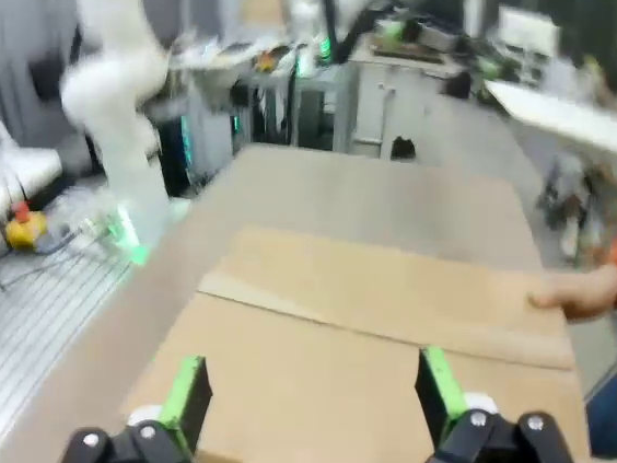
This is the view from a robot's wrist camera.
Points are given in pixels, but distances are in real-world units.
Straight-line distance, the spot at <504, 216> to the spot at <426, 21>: 0.430 m.
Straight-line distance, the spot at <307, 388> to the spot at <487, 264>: 0.397 m.
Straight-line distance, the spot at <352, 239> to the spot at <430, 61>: 1.576 m.
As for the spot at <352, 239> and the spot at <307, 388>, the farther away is the spot at <352, 239>.
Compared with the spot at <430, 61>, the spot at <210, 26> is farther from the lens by 2.921 m.
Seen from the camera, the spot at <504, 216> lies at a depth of 0.669 m.
